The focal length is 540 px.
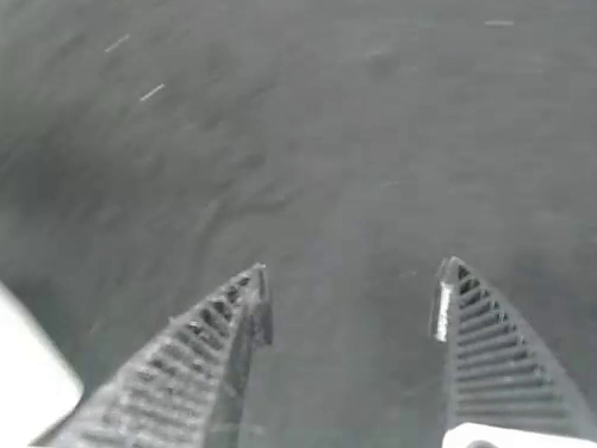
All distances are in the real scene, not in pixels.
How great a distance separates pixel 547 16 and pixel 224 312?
0.498 feet

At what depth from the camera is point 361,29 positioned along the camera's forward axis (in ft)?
0.610

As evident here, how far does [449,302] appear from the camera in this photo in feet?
0.378

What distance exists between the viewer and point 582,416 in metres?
0.086

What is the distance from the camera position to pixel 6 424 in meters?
0.166

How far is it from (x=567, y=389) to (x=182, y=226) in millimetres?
123

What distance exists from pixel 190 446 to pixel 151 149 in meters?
0.120

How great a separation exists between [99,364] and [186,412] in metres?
0.094

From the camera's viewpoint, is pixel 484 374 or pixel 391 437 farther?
pixel 391 437

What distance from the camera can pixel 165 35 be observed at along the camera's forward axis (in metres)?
0.190

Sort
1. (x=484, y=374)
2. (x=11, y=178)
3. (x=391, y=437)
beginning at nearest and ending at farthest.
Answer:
(x=484, y=374)
(x=391, y=437)
(x=11, y=178)

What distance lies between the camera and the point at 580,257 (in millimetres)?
167

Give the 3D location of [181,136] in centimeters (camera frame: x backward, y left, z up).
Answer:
(-18.3, 3.9, 3.0)

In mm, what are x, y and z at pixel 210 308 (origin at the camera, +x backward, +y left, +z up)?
(-113, 18, -17)

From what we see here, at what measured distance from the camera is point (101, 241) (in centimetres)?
17.9

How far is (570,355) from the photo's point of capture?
0.163 metres

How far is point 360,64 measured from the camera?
0.184 metres

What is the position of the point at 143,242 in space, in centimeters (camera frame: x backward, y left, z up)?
(-17.8, 5.0, -0.6)

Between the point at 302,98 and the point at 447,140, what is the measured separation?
0.051m

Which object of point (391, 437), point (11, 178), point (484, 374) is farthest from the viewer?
point (11, 178)

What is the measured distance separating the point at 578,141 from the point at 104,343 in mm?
165

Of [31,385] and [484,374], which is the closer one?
[484,374]
